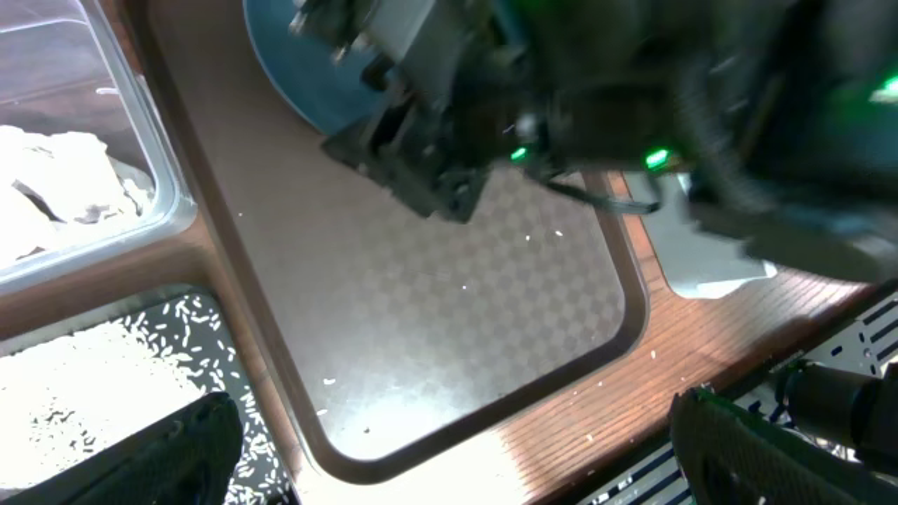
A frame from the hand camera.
how far do the fingers have to go forward to get to the brown tray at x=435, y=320
Measure in millimeters. No need to be exact. Don't use digits. -> two hundred twenty-four millimetres
Lateral offset, tool tip to the brown tray? Measure in millimeters. No need to be exact. Don't use digits. -> left by thirteen millimetres
